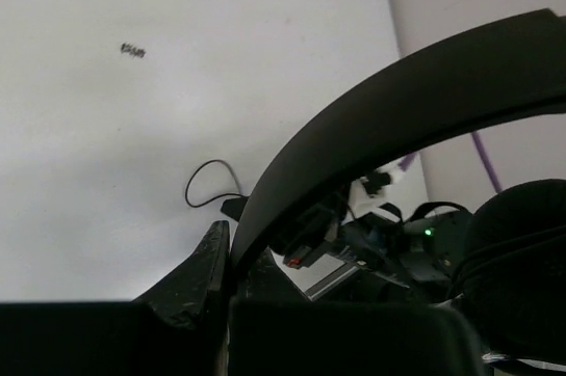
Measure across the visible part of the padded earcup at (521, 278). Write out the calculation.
True size ≈ 6.6 cm
Edges: (521, 185), (521, 356)
Size in the image = 356 − 185 = 171 px
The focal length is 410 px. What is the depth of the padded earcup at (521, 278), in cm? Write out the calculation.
Depth = focal length × true size / size in the image = 410 × 6.6 / 171 = 15.8 cm
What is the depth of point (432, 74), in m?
0.067
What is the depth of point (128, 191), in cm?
45.5
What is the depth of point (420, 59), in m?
0.071
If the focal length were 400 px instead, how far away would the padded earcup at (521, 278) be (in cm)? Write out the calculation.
Depth = focal length × true size / size in the image = 400 × 6.6 / 171 = 15.4 cm
